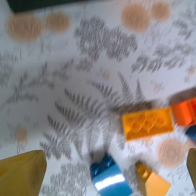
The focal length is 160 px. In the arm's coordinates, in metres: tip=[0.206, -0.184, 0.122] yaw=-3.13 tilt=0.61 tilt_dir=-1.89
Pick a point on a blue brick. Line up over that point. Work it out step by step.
Blue brick: pixel (105, 179)
Going straight down, the gripper lands at: (96, 135)
Gap right in the picture: about 0.007 m
Gap up in the picture: about -0.042 m
Picture right, in the arm's axes = (cos(yaw), sin(yaw)) = (cos(-3.13), sin(-3.13)) = (-1.000, -0.012)
Picture up, in the arm's axes = (-sin(yaw), cos(yaw)) = (0.012, -1.000)
Move = gap right * picture right + gap up * picture up = 0.007 * (-1.000, -0.012) + (-0.042) * (0.012, -1.000) = (-0.008, 0.042) m
New position = tip + move = (0.206, -0.184) + (-0.008, 0.042) = (0.198, -0.142) m
Distance to move = sqrt((-0.008)^2 + 0.042^2) = 0.043 m
Already lined up (within 0.02 m)? 0.043 >= 0.02, so no
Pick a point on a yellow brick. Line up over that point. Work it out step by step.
Yellow brick: pixel (148, 123)
Going straight down, the gripper lands at: (96, 135)
Gap right in the picture: about 0.061 m
Gap up in the picture: about 0.014 m
Picture right, in the arm's axes = (cos(yaw), sin(yaw)) = (cos(-3.13), sin(-3.13)) = (-1.000, -0.012)
Picture up, in the arm's axes = (-sin(yaw), cos(yaw)) = (0.012, -1.000)
Move = gap right * picture right + gap up * picture up = 0.061 * (-1.000, -0.012) + 0.014 * (0.012, -1.000) = (-0.061, -0.015) m
New position = tip + move = (0.206, -0.184) + (-0.061, -0.015) = (0.145, -0.199) m
Distance to move = sqrt((-0.061)^2 + (-0.015)^2) = 0.063 m
Already lined up (within 0.02 m)? 0.063 >= 0.02, so no
